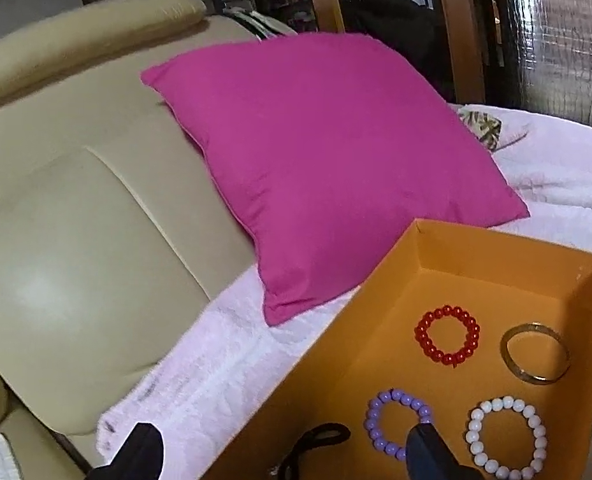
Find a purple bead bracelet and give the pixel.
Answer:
[393, 421]

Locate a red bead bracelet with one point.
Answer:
(447, 335)

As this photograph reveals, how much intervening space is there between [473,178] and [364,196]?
0.560 feet

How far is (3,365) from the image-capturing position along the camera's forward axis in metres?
0.324

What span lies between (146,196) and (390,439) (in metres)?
0.349

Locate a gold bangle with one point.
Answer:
(534, 352)

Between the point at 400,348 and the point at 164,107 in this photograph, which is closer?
the point at 400,348

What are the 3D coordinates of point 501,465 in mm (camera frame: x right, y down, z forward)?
(139, 139, 200)

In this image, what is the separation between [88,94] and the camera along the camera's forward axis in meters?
0.495

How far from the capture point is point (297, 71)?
442 millimetres

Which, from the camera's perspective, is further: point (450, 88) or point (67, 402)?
point (450, 88)

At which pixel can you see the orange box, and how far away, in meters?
[524, 258], 0.327 meters

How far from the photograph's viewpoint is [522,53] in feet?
2.827

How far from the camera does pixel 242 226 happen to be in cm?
46.2

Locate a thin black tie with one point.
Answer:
[303,443]

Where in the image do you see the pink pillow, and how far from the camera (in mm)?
[326,157], 395 mm

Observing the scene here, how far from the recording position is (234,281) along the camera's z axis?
1.460 ft

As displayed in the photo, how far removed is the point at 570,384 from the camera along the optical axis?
23.6 centimetres

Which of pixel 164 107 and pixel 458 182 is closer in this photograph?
pixel 458 182

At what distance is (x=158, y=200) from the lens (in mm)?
423

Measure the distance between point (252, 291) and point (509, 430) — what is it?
0.980 ft

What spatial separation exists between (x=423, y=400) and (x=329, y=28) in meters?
0.978

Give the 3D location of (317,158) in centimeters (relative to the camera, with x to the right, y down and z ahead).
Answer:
(2.1, -8.4, 39.3)
